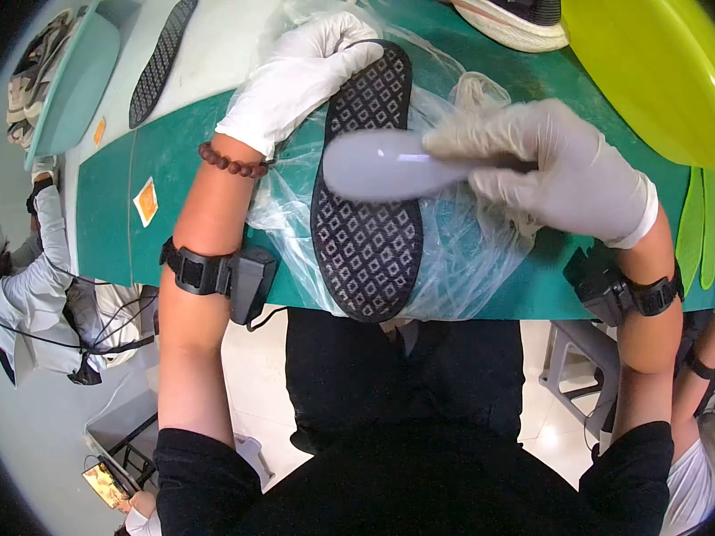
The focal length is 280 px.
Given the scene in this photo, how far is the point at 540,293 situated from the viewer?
0.671 ft

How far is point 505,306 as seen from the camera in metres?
0.213

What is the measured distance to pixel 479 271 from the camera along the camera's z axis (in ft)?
0.692

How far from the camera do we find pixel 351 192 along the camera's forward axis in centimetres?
19.2

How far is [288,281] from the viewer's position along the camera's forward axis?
9.71 inches

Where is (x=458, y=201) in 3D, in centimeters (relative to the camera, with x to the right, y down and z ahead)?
(8.0, -5.3, 20.3)

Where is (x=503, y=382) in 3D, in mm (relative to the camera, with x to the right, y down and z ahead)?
(223, 178, 351)

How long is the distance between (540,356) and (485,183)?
3.605ft

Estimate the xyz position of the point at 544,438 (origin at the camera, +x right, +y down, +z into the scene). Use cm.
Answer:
(94.0, 88.3, 94.8)

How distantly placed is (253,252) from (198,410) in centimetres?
15.1

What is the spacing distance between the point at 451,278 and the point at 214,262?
0.199 m

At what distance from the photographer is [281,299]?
0.252 meters

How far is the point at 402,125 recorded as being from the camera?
198 mm

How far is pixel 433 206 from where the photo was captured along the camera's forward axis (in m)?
0.207

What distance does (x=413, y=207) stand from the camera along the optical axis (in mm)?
209

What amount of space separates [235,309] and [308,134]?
0.165 metres
